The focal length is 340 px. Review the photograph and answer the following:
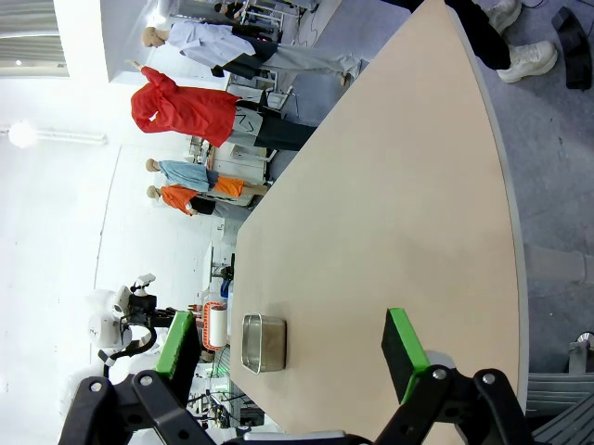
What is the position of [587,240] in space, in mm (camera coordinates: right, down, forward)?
(891, 38, 759)

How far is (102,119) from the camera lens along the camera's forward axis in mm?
4502

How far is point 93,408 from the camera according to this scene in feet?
0.24

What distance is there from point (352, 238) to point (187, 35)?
2.27 metres

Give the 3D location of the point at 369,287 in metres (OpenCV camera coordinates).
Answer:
(0.088, 0.073, 0.403)

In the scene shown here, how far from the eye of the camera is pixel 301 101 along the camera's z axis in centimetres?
373.1

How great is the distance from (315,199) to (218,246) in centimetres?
478.3

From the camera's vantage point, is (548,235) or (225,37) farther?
(225,37)

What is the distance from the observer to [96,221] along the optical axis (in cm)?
443.0

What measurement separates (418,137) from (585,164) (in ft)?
2.96

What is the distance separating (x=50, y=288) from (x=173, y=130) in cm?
340.9

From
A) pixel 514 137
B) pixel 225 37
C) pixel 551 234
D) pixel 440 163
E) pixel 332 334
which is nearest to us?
pixel 440 163

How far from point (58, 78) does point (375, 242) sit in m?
5.21

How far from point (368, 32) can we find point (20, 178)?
520.6 centimetres

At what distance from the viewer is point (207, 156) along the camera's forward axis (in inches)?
192.35

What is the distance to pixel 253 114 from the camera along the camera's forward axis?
8.150ft

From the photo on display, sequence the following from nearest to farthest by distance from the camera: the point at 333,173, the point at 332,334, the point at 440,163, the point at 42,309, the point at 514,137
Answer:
the point at 440,163
the point at 332,334
the point at 333,173
the point at 514,137
the point at 42,309

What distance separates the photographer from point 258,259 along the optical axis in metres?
0.97

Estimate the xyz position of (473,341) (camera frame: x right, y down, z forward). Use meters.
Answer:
(0.143, 0.093, 0.239)

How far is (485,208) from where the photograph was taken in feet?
0.81

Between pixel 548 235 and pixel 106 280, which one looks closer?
pixel 548 235

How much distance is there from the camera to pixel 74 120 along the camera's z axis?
440.1 cm
